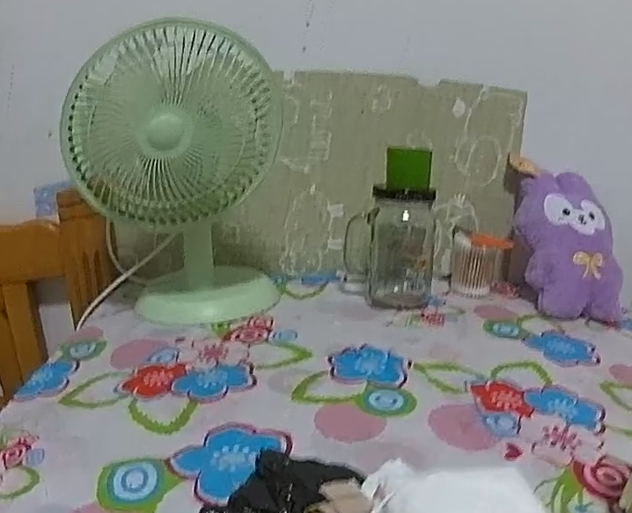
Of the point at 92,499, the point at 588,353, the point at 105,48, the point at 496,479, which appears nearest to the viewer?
the point at 496,479

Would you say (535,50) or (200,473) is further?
(535,50)

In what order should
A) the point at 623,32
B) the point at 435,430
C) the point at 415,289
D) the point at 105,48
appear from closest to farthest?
the point at 435,430
the point at 105,48
the point at 415,289
the point at 623,32

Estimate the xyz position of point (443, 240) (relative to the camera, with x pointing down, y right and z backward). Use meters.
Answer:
(-0.027, 0.177, -0.756)

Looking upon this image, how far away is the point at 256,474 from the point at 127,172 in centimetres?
33.8

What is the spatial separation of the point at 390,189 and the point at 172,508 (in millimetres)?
420

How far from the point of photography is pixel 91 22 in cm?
66.7

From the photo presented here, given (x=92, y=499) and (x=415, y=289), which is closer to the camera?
(x=92, y=499)

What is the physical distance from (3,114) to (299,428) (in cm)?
64.7

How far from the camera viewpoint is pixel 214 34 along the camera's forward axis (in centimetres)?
48.1

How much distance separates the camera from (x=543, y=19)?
2.221 feet

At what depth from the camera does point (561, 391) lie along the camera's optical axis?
437 millimetres

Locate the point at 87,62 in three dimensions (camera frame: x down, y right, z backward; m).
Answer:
(-0.202, -0.216, -0.474)

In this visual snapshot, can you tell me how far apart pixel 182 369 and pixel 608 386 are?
397 mm

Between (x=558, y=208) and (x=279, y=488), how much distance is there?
0.557 m

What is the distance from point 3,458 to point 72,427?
0.062 m

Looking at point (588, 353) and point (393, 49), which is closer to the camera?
point (588, 353)

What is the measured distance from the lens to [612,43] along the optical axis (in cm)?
68.0

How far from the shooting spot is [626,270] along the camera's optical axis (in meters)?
0.764

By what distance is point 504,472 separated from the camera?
216 millimetres

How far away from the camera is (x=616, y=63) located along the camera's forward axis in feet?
2.257

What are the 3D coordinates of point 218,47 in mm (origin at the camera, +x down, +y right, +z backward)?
(-203, -90, -484)

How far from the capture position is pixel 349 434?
36.8 centimetres
